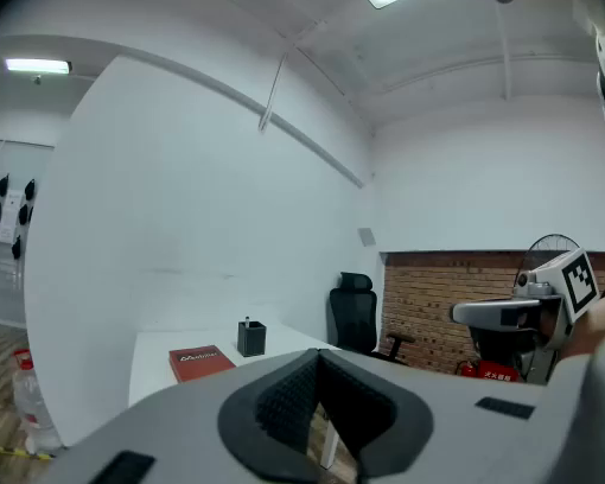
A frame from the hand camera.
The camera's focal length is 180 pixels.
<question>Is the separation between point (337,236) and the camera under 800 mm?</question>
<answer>no</answer>
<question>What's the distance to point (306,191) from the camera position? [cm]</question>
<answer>133 cm</answer>
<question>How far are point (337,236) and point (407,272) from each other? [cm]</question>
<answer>84 cm</answer>
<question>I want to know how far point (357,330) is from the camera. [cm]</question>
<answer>131 cm</answer>
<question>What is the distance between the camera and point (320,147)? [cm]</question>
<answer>139 cm</answer>
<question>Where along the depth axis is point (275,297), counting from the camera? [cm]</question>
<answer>107 cm</answer>
